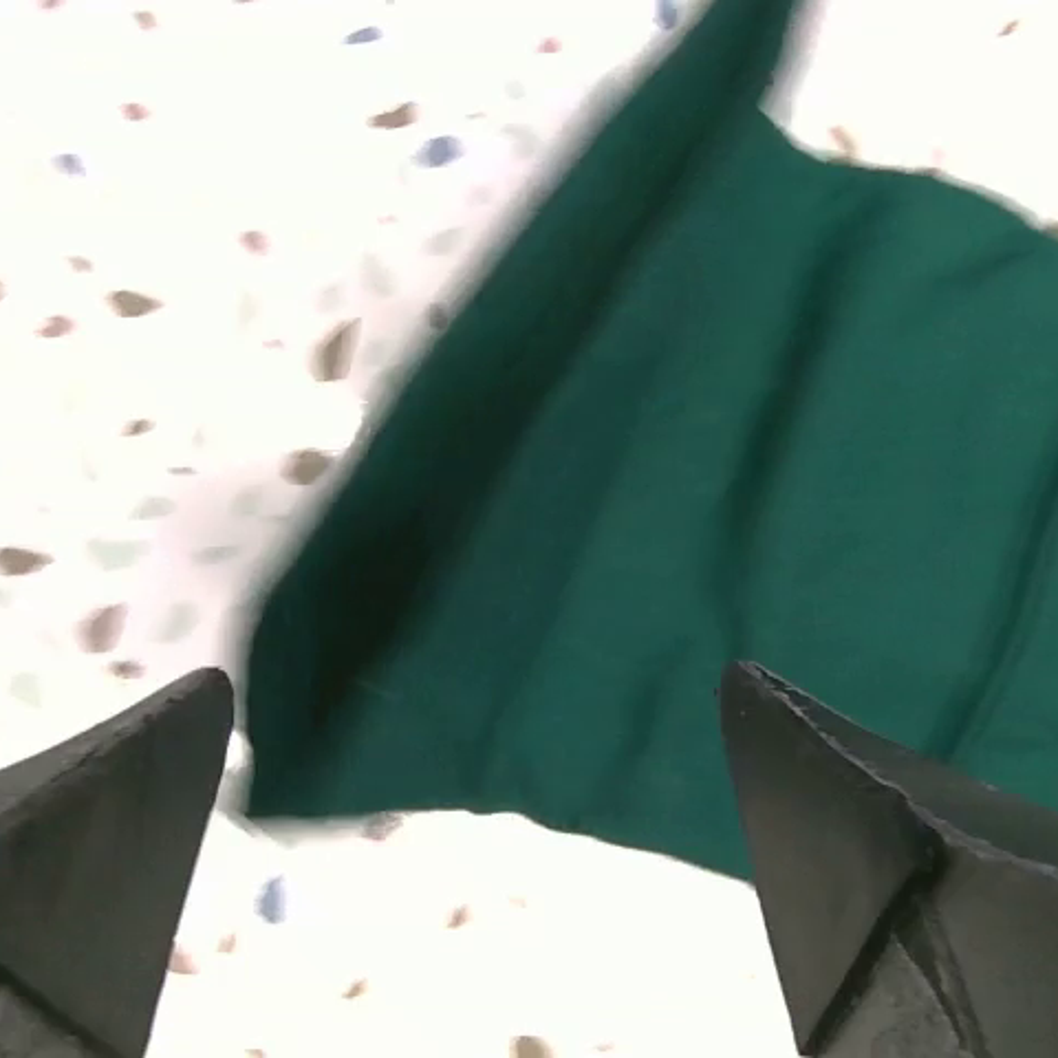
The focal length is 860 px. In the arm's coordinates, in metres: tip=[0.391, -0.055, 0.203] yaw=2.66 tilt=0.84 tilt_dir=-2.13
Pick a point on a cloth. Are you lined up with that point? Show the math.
Cloth: at (785, 408)
Going straight down, the gripper lands at: (450, 594)
Gap right in the picture ~ 0.137 m
Gap up in the picture ~ 0.076 m
Picture right, in the arm's axes = (cos(yaw), sin(yaw)) = (cos(2.66), sin(2.66)) = (-0.886, 0.463)
Picture up, in the arm's axes = (-sin(yaw), cos(yaw)) = (-0.463, -0.886)
Move = gap right * picture right + gap up * picture up = 0.137 * (-0.886, 0.463) + 0.076 * (-0.463, -0.886) = (-0.157, -0.004) m
Target = tip + move = (0.391, -0.055) + (-0.157, -0.004) = (0.234, -0.059) m
Length of the move = sqrt((-0.157)**2 + (-0.004)**2) = 0.157 m
Lined up (within 0.02 m)? 0.157 >= 0.02, so no
